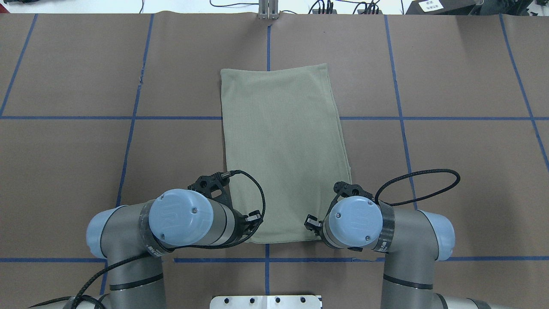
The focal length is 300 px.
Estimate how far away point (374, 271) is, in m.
0.75
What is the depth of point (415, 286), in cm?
45.5
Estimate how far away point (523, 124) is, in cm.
89.9
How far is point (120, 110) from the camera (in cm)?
90.0
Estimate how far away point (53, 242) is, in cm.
76.2
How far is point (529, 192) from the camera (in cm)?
82.7
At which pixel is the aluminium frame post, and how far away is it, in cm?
(268, 9), 99.1 cm
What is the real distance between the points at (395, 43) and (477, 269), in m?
0.71
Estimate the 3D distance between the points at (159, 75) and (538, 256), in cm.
116.8
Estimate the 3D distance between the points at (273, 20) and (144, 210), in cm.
81.6
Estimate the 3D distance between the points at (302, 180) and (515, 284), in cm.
58.6
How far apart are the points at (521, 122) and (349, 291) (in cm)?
72.5
